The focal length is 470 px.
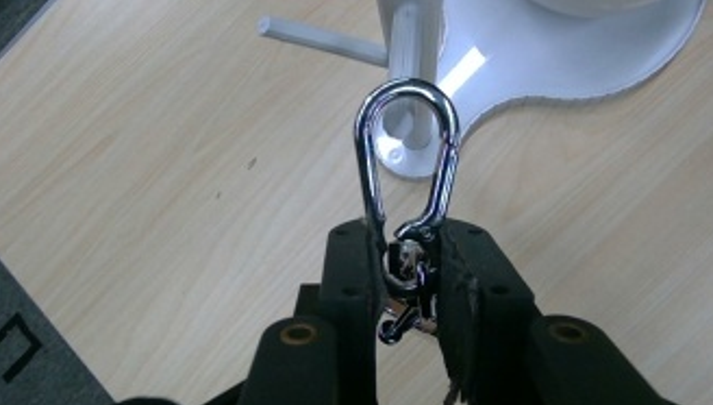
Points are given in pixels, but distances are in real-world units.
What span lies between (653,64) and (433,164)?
153 mm

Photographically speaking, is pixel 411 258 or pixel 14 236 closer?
pixel 411 258

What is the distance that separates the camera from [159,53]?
1.162 feet

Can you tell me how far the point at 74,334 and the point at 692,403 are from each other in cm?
41.7

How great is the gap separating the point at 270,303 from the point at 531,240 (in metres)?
0.180

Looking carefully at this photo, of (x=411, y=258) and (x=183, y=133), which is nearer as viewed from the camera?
(x=411, y=258)

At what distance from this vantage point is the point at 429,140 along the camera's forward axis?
0.306 m

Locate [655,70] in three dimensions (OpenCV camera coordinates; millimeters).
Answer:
(190, -83, 297)

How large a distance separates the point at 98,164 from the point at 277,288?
0.531ft

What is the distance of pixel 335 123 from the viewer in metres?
0.331

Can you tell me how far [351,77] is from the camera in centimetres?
33.4

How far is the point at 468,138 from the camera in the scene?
1.039ft

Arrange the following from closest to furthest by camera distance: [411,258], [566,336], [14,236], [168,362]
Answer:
[566,336] < [411,258] < [168,362] < [14,236]

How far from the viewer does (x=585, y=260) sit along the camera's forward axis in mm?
300

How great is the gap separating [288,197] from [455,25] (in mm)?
161

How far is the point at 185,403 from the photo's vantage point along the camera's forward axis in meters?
0.320

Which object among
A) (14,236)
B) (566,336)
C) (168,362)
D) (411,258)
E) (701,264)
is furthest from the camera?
(14,236)

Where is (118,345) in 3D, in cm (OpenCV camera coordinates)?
(-16.8, 10.1, 33.2)

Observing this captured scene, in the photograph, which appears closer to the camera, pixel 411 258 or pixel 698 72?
pixel 411 258

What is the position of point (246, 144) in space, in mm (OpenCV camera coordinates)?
(-77, -40, 338)

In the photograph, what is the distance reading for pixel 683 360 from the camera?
0.286 metres

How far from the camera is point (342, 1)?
342 millimetres
